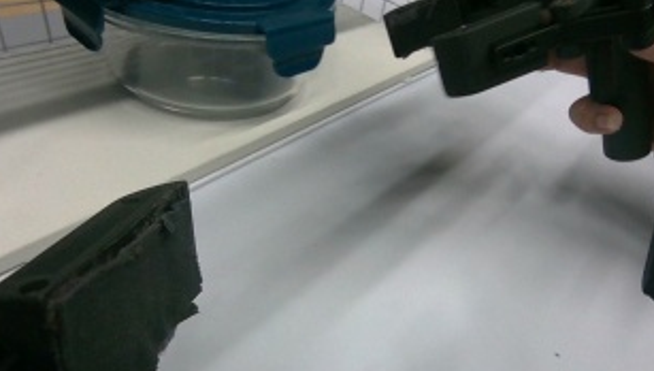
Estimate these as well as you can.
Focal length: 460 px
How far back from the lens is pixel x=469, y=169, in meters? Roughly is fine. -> Approximately 0.31 meters.
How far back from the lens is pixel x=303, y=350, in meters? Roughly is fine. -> Approximately 0.20 meters.
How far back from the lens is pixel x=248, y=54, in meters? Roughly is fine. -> Approximately 0.25 meters.
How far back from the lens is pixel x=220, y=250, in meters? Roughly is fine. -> Approximately 0.23 meters.
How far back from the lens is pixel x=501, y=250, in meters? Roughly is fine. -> Approximately 0.26 meters.
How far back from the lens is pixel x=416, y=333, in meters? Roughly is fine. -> Approximately 0.21 meters.
